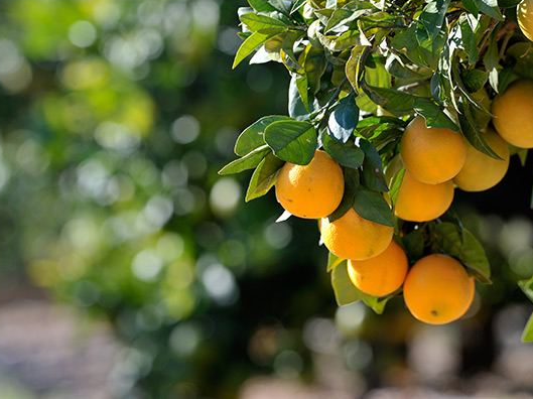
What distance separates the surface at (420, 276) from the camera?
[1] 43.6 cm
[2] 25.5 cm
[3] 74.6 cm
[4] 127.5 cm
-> 4
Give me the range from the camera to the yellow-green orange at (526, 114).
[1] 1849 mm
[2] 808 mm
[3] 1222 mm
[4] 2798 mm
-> 3
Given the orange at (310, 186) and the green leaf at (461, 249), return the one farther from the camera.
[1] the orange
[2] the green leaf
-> 2
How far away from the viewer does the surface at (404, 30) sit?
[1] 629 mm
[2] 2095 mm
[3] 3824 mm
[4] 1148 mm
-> 4
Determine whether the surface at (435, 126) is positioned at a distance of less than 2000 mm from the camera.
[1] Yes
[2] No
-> 1
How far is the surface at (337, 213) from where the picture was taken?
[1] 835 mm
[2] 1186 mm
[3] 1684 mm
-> 2
